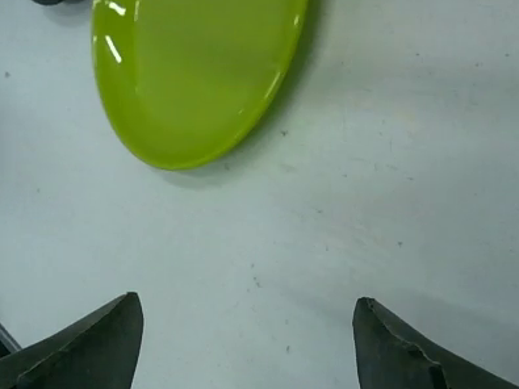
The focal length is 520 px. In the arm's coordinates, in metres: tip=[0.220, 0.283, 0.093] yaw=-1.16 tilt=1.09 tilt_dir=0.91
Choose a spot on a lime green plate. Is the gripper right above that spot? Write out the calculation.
Lime green plate: at (199, 9)
Where the gripper would land: (367, 298)
Gap right in the picture ≈ -0.085 m
Gap up in the picture ≈ 0.134 m
Picture right, in the arm's axes = (cos(yaw), sin(yaw)) = (cos(-1.16), sin(-1.16)) = (0.399, -0.917)
Picture up, in the arm's axes = (-sin(yaw), cos(yaw)) = (0.917, 0.399)
Move = gap right · picture right + gap up · picture up = -0.085 · (0.399, -0.917) + 0.134 · (0.917, 0.399) = (0.089, 0.131) m
New position = tip + move = (0.220, 0.283) + (0.089, 0.131) = (0.309, 0.414) m
Length of the move = √(0.089² + 0.131²) = 0.158 m
Lined up (within 0.02 m)? 0.158 ≥ 0.02, so no
